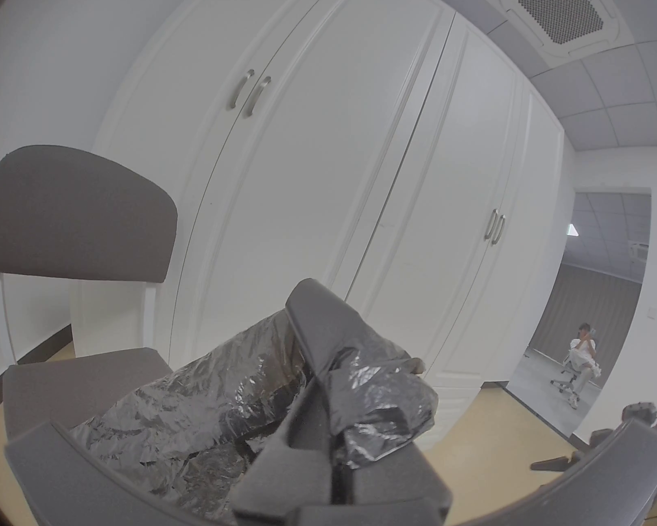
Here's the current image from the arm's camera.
(1) Estimate how far from the lens pixel 194,332 is. [cm] Number only.
Solution: 48
(2) Work out how far pixel 207,194 is from the camera's viewpoint. [cm] Number only.
Solution: 42
(3) how far apart pixel 194,332 and pixel 175,195
[cm] Number only.
Solution: 34
